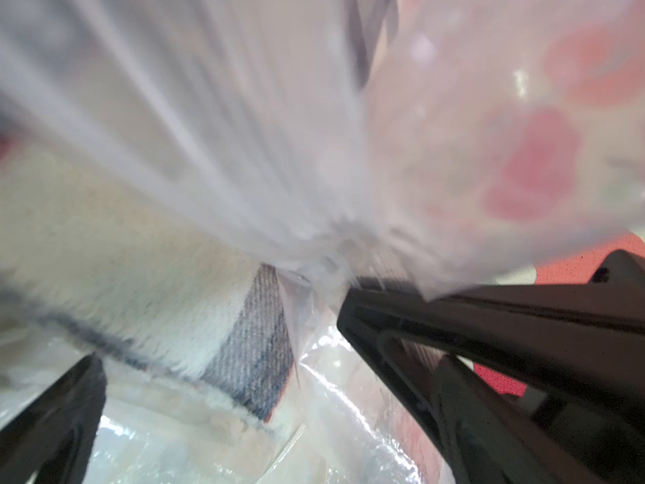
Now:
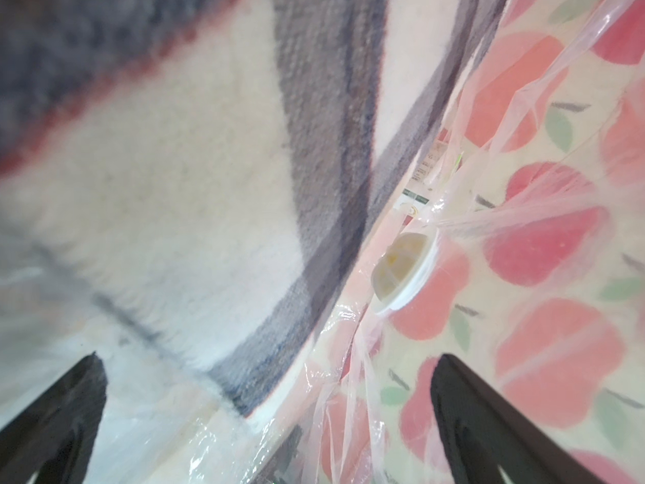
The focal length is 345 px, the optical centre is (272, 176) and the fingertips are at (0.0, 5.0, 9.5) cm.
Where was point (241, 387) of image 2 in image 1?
[247, 389]
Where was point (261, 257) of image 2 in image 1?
[203, 255]
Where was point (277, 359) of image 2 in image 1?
[274, 353]
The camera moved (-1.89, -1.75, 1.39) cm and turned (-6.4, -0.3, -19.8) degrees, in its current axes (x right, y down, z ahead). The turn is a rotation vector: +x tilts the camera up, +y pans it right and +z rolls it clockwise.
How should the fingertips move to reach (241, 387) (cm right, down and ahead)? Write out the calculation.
Match in image 1: (247, 389)
Lens distortion: small
Without the rotation = (247, 389) rotated by (6.4, 0.3, 19.8) degrees = (190, 320)
Parallax in y = 320 − 387 = -67 px
Pixels from centre = 320 − 176 = 144 px
Depth = (focal length × move down − pixels from centre × move ahead) ÷ parallax = (345 × (-1.75) − 144 × 1.39) ÷ (-67) = (-603.75 − 200.16) ÷ (-67) = -803.91 ÷ (-67) = 12.0 cm
Right of the camera ≈ -1.1 cm
Down from the camera ≈ 6.9 cm
Offset = (right, down, depth) − fingertips = (-1.1, 6.9, 12.0) − (0.0, 5.0, 9.5) = (-1.1, 1.9, 2.5) cm
Between the fingers? no
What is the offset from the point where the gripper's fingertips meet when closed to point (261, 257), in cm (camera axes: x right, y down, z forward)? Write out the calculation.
Match in image 1: (203, 255)
Lens distortion: small
Without the rotation = (203, 255) rotated by (6.4, 0.3, 19.8) degrees = (190, 189)
Parallax in x = 190 − 261 = -71 px
Pixels from centre = 190 − 272 = -82 px
Depth = (focal length × move right − pixels from centre × move ahead) ÷ parallax = (345 × (-1.89) − (-82) × 1.39) ÷ (-71) = (-652.05 − (-113.98)) ÷ (-71) = -538.07 ÷ (-71) = 7.6 cm
Right of the camera = (x − centre x) × depth ÷ focal length = (261 − 272) × 7.6 ÷ 345 = -0.2 cm
Down from the camera = (y − centre y) × depth ÷ focal length = (257 − 176) × 7.6 ÷ 345 = 1.8 cm
Offset = (right, down, depth) − fingertips = (-0.2, 1.8, 7.6) − (0.0, 5.0, 9.5) = (-0.2, -3.2, -1.9) cm
Between the fingers? no
